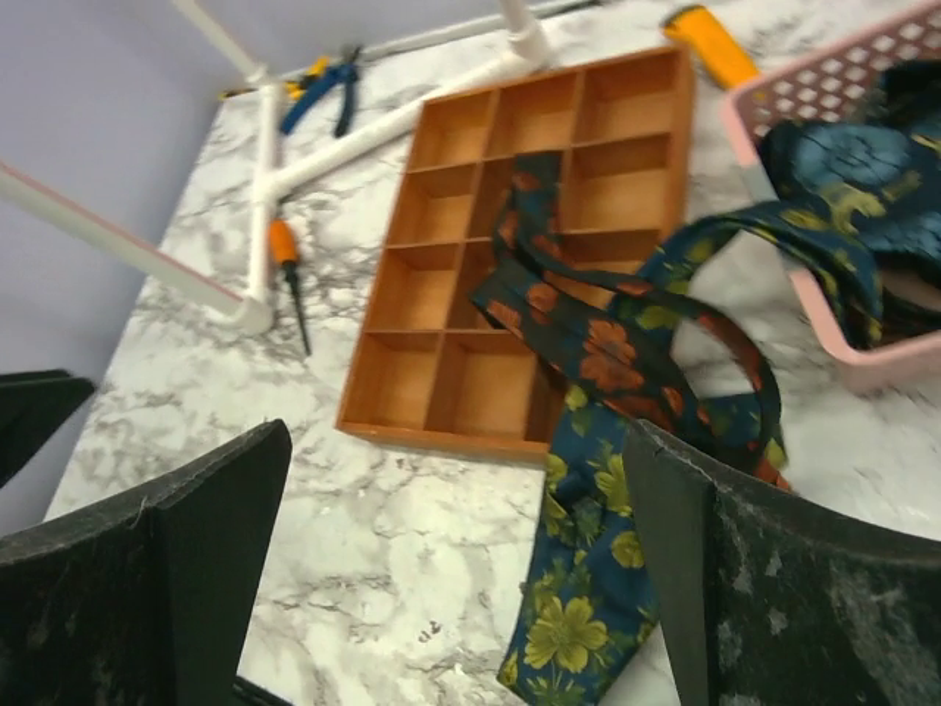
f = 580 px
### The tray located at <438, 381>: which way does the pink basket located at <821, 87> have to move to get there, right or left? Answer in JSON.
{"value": "left"}

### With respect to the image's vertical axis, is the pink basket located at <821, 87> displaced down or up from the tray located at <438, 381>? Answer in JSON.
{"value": "up"}

